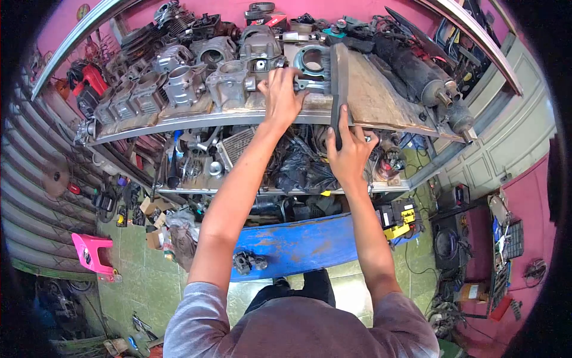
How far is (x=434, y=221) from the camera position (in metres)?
1.333

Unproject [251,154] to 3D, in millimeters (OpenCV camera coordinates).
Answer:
(-56, -49, 348)

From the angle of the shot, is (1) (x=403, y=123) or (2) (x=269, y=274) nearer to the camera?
(1) (x=403, y=123)

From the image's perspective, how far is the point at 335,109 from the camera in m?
0.335

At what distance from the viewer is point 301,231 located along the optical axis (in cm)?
90.3

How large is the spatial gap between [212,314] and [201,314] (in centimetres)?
1.6

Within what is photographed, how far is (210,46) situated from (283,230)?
0.849m

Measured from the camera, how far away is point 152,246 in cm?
119.1

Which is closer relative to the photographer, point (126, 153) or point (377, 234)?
point (377, 234)

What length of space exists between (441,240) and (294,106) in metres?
1.836

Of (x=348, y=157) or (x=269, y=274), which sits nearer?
(x=348, y=157)

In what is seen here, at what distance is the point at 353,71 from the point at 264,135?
1.371 ft

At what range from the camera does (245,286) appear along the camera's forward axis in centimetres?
120.1

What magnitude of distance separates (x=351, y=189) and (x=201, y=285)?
1.071ft

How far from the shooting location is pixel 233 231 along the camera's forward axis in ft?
1.061

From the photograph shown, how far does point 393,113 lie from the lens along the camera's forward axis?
1.414ft

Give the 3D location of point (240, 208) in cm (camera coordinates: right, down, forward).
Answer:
(-7.4, 5.2, 33.3)

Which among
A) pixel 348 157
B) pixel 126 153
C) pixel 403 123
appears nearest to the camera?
pixel 348 157

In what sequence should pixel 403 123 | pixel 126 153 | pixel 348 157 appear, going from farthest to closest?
pixel 126 153, pixel 403 123, pixel 348 157

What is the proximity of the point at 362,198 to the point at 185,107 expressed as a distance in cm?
47.9

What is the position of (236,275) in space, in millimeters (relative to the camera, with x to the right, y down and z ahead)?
(-204, 439, 750)

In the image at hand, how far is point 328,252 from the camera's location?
0.856 metres

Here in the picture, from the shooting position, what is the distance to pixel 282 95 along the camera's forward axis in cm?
34.0
